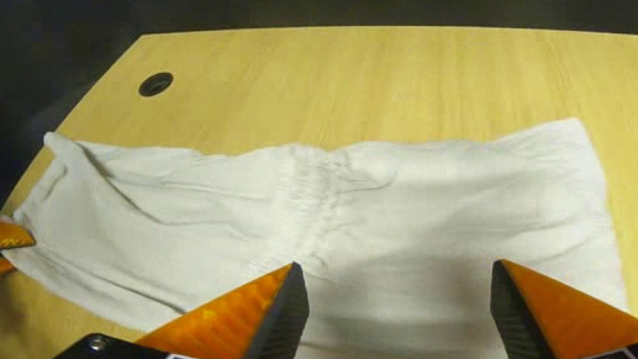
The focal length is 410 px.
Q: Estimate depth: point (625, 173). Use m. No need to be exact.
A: Its depth is about 0.19 m.
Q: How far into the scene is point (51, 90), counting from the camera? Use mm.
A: I'd say 395 mm.
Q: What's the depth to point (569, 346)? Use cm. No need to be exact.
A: Point (569, 346) sits about 8 cm away.
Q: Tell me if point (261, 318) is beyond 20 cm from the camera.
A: Nope.
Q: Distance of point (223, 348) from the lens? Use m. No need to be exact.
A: 0.10 m from the camera.
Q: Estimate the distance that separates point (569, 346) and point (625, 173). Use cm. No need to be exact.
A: That's roughly 16 cm.
